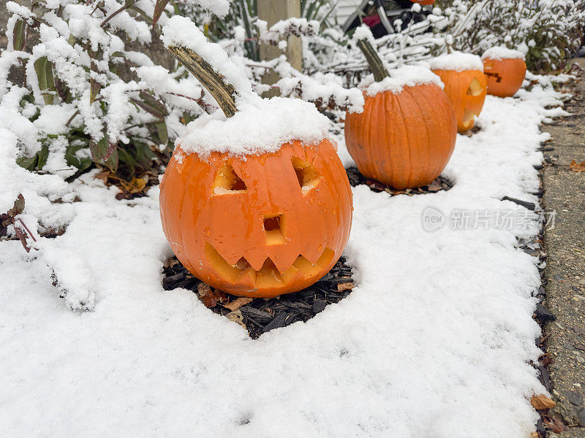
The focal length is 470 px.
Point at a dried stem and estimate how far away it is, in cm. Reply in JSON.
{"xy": [208, 78], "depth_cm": 59.6}
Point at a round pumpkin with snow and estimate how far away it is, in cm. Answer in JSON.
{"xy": [251, 182], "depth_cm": 59.2}
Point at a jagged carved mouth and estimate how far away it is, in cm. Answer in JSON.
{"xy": [267, 269], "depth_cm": 67.0}
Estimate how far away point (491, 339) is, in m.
0.608
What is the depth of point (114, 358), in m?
0.571
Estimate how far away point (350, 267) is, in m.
0.769
